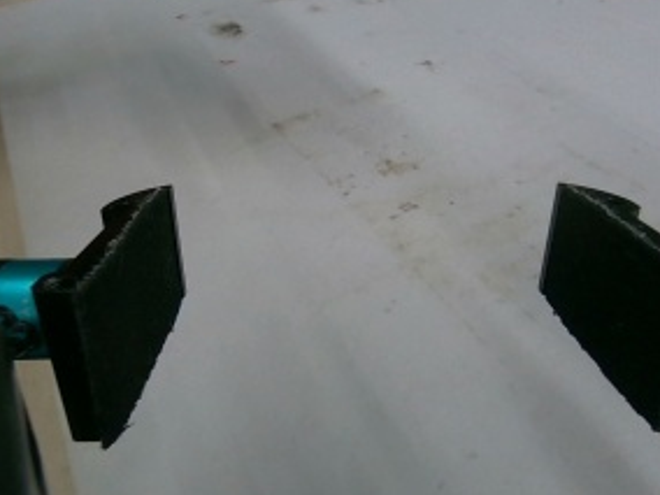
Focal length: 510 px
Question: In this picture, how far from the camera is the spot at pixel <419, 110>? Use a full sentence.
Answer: From where the picture was taken, the spot at pixel <419, 110> is about 29.6 cm away.

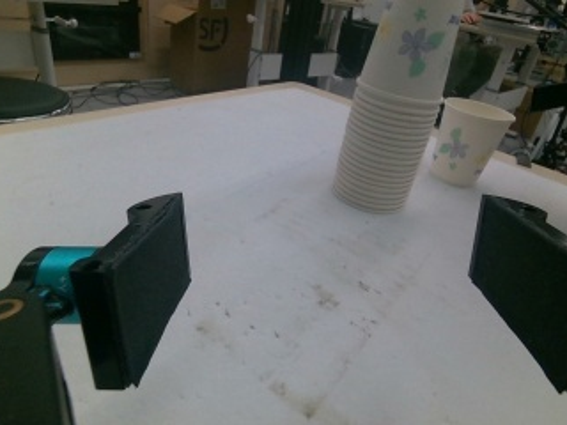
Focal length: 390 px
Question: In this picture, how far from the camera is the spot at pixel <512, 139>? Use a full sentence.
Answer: From where the picture was taken, the spot at pixel <512, 139> is about 286.9 cm away.

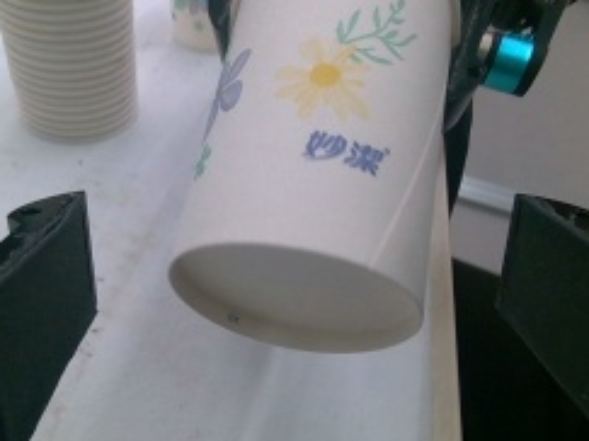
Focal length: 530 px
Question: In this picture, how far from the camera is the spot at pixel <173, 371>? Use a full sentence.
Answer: From where the picture was taken, the spot at pixel <173, 371> is about 21.2 cm away.

